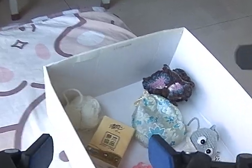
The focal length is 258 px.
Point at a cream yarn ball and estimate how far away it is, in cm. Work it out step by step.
Location: (85, 107)
Endpoints: (81, 93), (84, 130)
Apparent span = sqrt((84 - 81)**2 + (130 - 93)**2) = 37 px
Physical span ~ 5.8 cm
Distance from the camera = focal length * physical span / apparent span = 258 * 5.8 / 37 = 40.4 cm
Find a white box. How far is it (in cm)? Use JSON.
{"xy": [67, 121], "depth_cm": 29.3}
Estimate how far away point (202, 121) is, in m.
0.449
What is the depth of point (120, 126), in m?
0.396
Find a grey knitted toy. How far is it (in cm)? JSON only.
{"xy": [204, 138], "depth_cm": 36.7}
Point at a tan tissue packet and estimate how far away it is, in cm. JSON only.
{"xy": [111, 143], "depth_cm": 37.5}
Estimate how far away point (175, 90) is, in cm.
41.5
